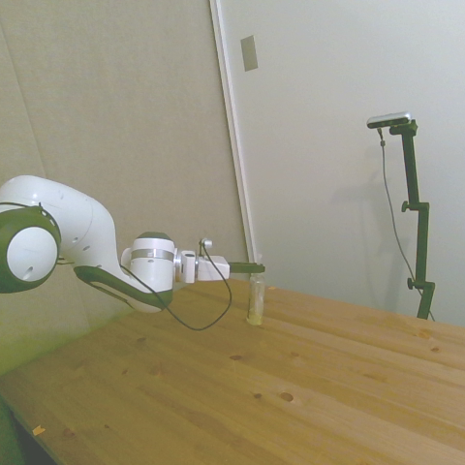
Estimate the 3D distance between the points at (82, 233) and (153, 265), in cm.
21.4
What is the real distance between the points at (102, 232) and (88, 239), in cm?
2.8
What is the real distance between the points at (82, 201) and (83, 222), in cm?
4.1
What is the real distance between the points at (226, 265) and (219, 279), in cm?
3.5
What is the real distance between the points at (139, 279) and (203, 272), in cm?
14.6
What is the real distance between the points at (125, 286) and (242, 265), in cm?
32.5
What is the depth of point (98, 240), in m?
0.661
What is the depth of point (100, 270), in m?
0.680
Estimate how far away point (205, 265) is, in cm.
89.2
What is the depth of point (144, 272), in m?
0.819
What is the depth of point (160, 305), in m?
0.820
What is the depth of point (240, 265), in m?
0.979
